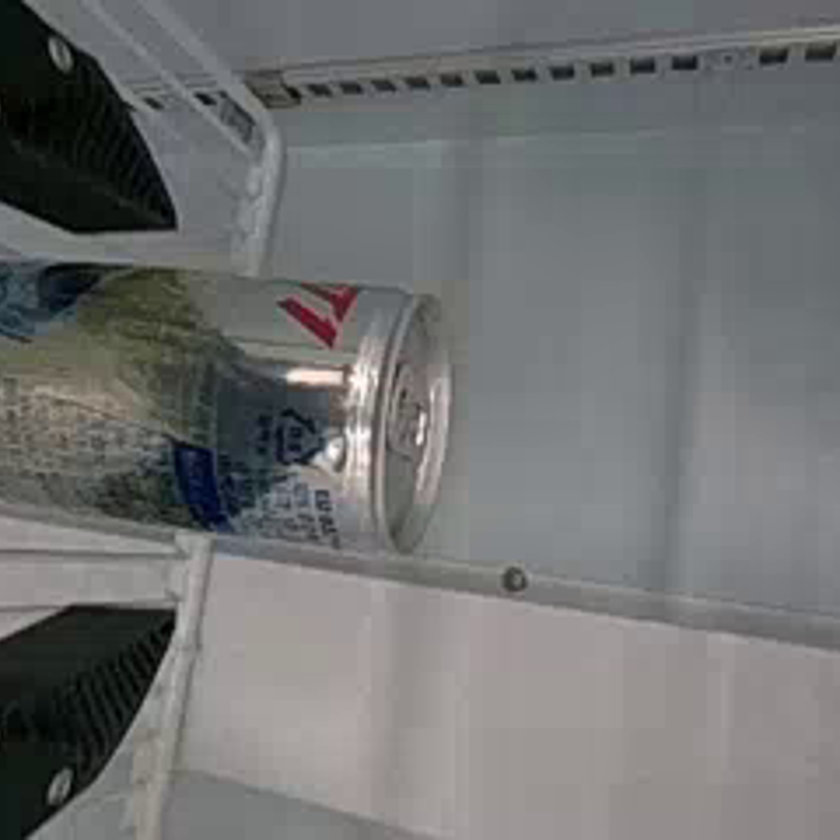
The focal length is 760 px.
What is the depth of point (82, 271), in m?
0.15
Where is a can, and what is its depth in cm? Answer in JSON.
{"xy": [201, 400], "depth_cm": 13.1}
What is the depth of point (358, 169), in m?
0.33
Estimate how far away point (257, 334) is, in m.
0.13
